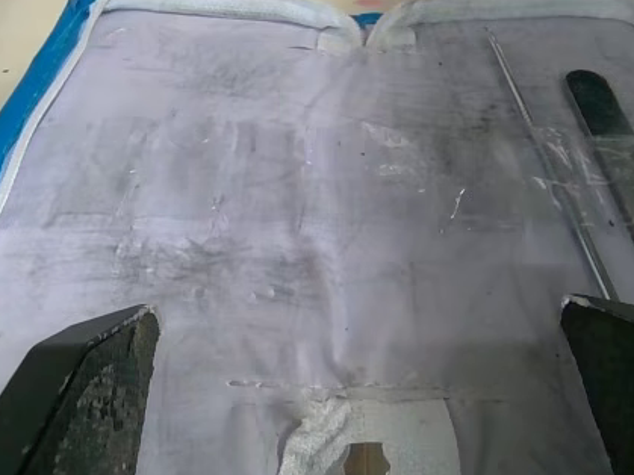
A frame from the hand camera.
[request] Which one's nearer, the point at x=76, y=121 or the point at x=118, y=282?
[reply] the point at x=118, y=282
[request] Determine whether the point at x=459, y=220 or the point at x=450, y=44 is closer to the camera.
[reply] the point at x=459, y=220
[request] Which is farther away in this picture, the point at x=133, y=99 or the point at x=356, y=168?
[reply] the point at x=133, y=99
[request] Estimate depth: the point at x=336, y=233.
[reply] 12.5 centimeters
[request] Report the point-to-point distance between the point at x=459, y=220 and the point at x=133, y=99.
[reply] 9.3 centimeters
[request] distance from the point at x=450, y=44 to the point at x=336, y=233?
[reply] 8.4 centimeters
